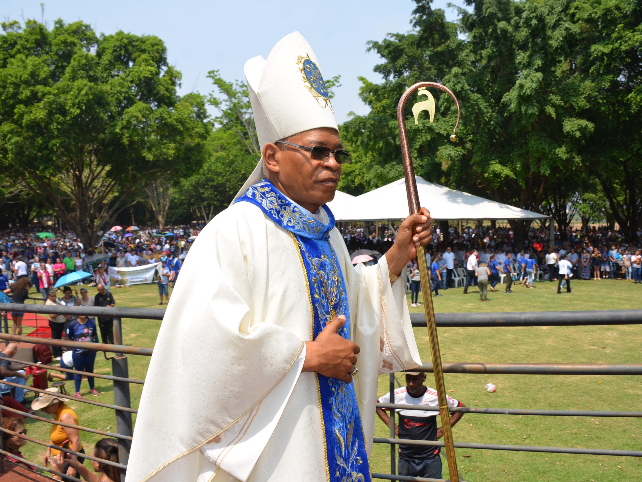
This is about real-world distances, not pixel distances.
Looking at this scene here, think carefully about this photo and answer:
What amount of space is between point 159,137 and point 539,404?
2091 centimetres

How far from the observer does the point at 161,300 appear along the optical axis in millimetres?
16696

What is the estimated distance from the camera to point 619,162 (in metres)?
20.8

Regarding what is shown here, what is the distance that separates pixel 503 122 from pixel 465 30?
3963 millimetres

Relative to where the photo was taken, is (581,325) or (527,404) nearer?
(581,325)

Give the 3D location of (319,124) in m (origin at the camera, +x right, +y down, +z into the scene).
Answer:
(-0.01, -0.40, 1.85)

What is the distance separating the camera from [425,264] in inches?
72.9

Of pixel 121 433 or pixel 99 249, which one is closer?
pixel 121 433

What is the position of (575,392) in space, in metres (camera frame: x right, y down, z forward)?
(3.42, 2.04, 7.13)

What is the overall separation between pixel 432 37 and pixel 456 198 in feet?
25.0

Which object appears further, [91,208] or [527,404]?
[91,208]

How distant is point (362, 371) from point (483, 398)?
18.7ft

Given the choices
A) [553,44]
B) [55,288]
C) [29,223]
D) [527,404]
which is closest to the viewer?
[527,404]

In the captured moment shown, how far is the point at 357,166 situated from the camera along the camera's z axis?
37.6 meters

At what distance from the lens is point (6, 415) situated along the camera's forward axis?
5135mm

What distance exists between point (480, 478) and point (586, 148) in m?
19.5

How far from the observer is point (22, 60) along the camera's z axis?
849 inches

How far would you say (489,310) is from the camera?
1378 centimetres

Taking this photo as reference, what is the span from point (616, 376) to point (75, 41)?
23.3 m

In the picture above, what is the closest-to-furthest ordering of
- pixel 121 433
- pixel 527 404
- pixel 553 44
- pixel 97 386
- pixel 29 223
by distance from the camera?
pixel 121 433
pixel 527 404
pixel 97 386
pixel 553 44
pixel 29 223

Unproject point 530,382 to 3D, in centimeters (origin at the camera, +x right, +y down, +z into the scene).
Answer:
(305, 206, 771)

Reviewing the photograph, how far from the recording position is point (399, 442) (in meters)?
2.26

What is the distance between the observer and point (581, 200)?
3340 cm
